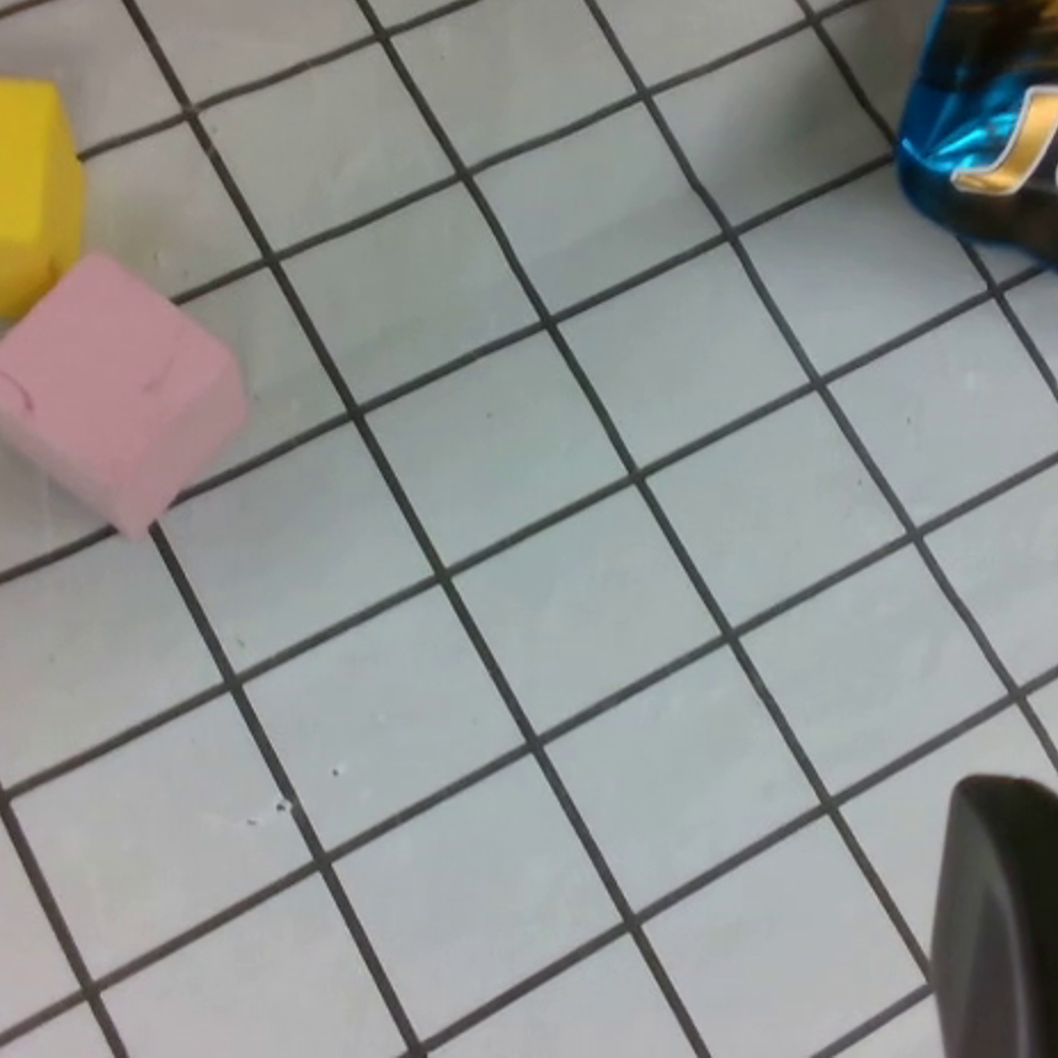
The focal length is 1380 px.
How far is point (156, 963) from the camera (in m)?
0.264
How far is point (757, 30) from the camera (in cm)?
33.1
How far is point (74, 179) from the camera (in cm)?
29.1
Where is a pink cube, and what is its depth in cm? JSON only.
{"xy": [115, 389], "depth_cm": 25.6}
